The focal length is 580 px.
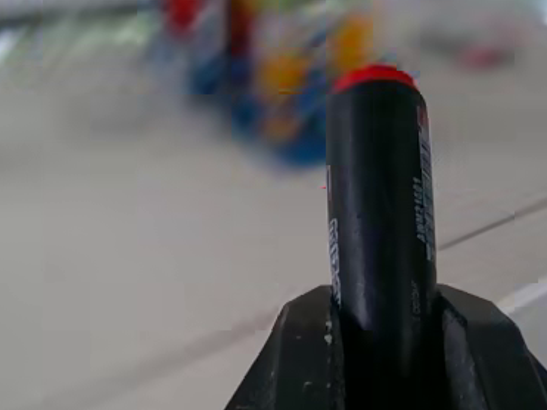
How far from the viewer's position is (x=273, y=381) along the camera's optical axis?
0.217 ft

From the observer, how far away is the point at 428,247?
8.7cm

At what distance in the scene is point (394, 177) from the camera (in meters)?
0.089

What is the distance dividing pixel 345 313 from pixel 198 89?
0.393m

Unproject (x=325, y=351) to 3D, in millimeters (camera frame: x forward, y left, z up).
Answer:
(69, -6, -18)

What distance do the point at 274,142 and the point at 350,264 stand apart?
0.328m

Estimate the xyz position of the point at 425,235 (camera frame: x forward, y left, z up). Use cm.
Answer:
(8.7, -2.3, -0.5)

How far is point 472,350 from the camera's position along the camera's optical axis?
67mm

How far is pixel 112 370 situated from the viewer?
25.5 cm

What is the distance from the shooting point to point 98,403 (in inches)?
9.51

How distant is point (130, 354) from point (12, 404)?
0.165 feet

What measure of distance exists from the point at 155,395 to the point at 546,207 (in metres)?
0.275

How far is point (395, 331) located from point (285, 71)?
33.8cm

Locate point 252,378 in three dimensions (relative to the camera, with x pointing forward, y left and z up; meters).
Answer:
(0.070, 0.003, -0.021)

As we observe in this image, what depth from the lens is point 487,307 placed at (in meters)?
0.078

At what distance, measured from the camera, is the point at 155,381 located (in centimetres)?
25.1

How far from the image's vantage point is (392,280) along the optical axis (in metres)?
0.082
